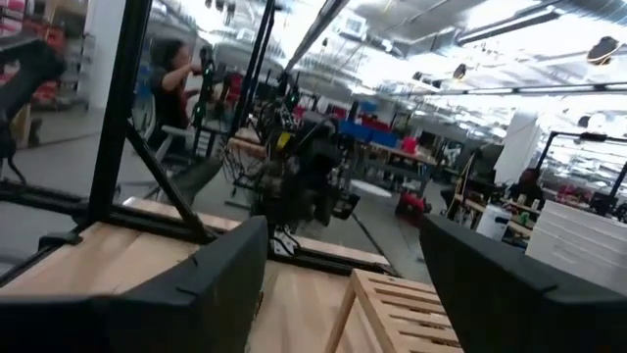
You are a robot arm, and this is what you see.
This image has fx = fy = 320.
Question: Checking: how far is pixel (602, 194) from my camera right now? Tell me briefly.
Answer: Approximately 3.19 meters.

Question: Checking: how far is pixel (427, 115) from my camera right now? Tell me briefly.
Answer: Approximately 4.74 meters.

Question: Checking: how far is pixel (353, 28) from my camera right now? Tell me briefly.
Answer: Approximately 4.45 meters.

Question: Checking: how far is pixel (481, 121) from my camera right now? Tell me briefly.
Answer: Approximately 4.60 meters.

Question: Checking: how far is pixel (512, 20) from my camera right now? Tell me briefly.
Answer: Approximately 3.49 meters.

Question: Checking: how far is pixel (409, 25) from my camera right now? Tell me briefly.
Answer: Approximately 4.38 meters.

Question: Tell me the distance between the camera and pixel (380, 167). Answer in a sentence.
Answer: The depth is 4.40 meters.

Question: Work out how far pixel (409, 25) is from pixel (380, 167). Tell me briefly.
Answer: roughly 1.99 meters

